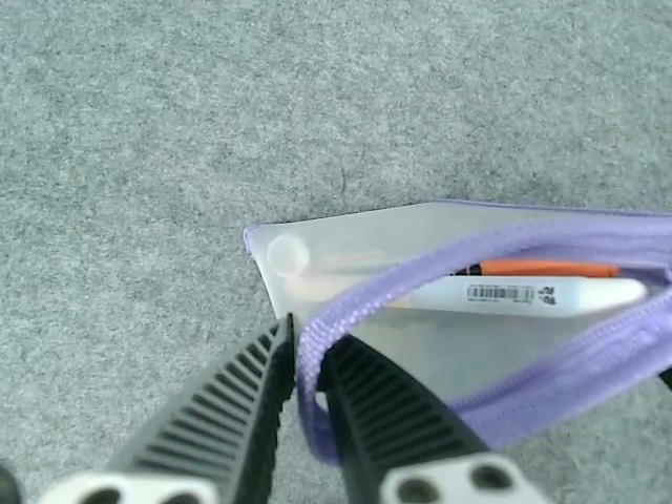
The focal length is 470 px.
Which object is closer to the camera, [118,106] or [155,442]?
[155,442]

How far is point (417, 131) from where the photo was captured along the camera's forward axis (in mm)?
324

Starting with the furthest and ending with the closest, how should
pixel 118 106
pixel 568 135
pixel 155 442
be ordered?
pixel 568 135 → pixel 118 106 → pixel 155 442

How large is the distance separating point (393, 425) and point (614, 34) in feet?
1.25

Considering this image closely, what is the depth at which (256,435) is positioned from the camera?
0.295 feet

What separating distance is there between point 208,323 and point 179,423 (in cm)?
20.6

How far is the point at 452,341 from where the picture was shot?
0.915 feet

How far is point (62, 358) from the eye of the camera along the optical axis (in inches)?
11.02

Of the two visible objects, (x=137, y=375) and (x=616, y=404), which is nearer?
(x=137, y=375)

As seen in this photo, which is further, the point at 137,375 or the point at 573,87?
the point at 573,87

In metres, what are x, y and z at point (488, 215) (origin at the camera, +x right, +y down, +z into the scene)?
(0.103, -0.025, 0.316)

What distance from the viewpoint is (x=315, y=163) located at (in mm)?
313

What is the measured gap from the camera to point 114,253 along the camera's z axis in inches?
11.50

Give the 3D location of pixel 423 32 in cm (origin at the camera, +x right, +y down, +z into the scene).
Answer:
(6.3, -15.6, 33.6)

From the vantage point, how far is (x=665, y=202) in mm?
334

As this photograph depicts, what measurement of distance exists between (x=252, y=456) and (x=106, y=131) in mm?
278

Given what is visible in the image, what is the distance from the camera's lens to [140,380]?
28.2 cm

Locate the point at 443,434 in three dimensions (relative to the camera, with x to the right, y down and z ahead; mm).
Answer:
(20, 33, 87)

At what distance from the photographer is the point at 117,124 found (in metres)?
0.30

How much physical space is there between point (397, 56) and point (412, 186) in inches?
3.69

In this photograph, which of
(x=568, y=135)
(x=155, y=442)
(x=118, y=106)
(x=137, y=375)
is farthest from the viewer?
(x=568, y=135)

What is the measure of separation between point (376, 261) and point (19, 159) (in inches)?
9.08

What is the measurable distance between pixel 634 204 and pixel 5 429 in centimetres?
42.4
